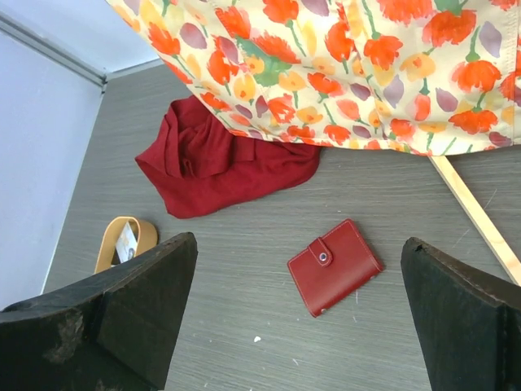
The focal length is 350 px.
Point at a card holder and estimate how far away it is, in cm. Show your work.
Pixel: (335, 265)
Endpoints: (299, 290), (366, 243)
Size in the image = √((366 - 299)² + (290 - 243)²) = 82 px
True size ≈ 10.2 cm
Distance = focal length × true size / size in the image = 350 × 10.2 / 82 = 43.5 cm
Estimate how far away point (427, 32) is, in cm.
25.4
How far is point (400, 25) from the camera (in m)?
0.253
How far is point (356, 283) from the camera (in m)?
0.410
